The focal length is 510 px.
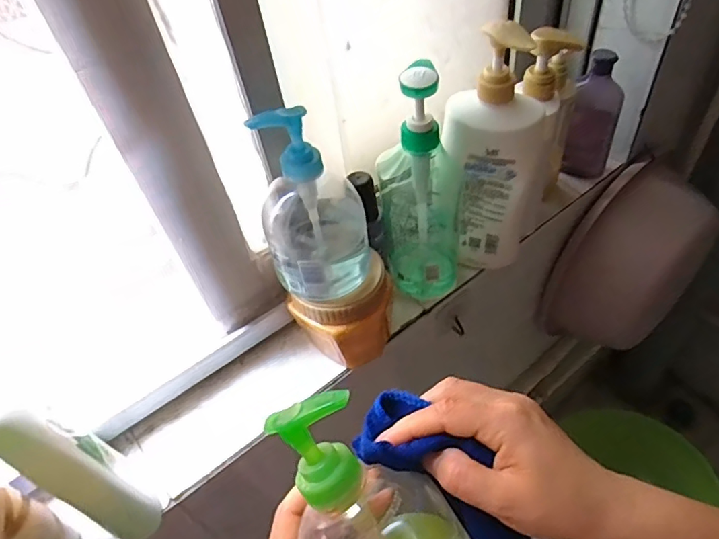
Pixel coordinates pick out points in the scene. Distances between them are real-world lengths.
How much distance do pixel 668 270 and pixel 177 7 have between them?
0.73 metres

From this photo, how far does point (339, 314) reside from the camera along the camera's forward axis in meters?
0.47

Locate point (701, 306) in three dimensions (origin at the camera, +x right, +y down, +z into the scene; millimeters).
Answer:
(849, 94, 1148)

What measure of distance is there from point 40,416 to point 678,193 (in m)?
0.87

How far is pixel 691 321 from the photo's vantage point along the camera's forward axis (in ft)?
3.96

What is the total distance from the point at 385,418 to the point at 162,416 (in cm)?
31.9

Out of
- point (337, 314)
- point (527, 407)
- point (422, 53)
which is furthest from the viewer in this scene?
point (422, 53)

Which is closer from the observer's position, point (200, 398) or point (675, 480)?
point (200, 398)

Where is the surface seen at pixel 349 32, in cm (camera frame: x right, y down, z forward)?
(-0.5, -21.0, 46.3)

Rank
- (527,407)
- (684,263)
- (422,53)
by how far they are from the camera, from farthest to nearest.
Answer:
(684,263) > (422,53) > (527,407)

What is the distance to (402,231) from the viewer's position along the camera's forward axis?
0.51m

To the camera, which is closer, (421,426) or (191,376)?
(421,426)

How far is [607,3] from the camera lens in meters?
0.61

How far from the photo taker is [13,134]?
49.9cm

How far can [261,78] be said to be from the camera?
0.40 metres

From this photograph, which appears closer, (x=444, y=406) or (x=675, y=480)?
(x=444, y=406)

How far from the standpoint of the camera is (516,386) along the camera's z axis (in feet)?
3.06

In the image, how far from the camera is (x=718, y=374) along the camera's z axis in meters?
1.23

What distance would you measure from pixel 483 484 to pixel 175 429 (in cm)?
35.3

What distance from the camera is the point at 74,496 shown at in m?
0.38

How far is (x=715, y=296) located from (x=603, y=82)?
806 mm

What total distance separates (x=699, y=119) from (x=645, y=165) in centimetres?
18.1

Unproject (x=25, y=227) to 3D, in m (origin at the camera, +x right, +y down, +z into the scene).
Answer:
(-0.315, -0.040, 0.556)
